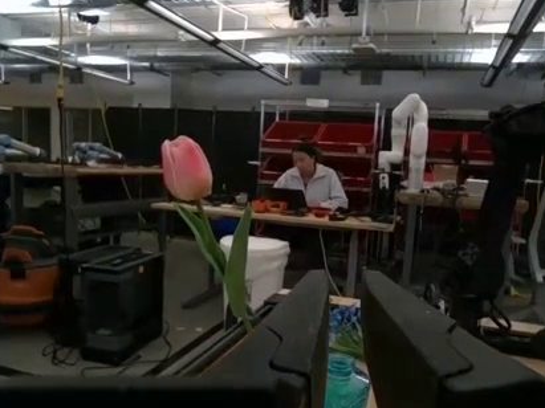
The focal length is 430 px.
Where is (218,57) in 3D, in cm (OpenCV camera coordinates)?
(-60.4, -165.7, 498.6)

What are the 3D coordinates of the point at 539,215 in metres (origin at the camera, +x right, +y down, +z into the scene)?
(1.713, 0.071, 2.607)

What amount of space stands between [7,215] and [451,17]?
3960 millimetres

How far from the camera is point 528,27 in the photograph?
3033 mm

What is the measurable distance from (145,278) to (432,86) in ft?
12.407

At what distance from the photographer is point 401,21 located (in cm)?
391.2

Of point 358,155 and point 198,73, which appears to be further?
point 198,73

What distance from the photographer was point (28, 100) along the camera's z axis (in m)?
5.231

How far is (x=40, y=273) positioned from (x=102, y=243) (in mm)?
1171

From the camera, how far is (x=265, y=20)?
14.259ft

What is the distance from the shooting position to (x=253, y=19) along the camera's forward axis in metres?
4.354

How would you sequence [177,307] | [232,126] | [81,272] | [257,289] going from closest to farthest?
1. [81,272]
2. [257,289]
3. [177,307]
4. [232,126]

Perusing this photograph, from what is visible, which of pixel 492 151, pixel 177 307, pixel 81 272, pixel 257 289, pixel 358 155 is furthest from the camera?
pixel 358 155

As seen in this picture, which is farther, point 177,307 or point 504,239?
point 177,307

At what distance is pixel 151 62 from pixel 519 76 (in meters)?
4.167

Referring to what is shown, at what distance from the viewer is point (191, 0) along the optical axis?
3.875 m

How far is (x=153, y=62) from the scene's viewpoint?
5.254m

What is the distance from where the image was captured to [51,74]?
525.7 cm

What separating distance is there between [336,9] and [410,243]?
7.937ft

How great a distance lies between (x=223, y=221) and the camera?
129.72 inches

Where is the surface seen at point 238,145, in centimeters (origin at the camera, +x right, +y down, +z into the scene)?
(-31.2, -54.8, 408.1)

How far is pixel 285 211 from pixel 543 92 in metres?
3.362

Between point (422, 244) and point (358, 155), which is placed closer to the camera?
point (422, 244)
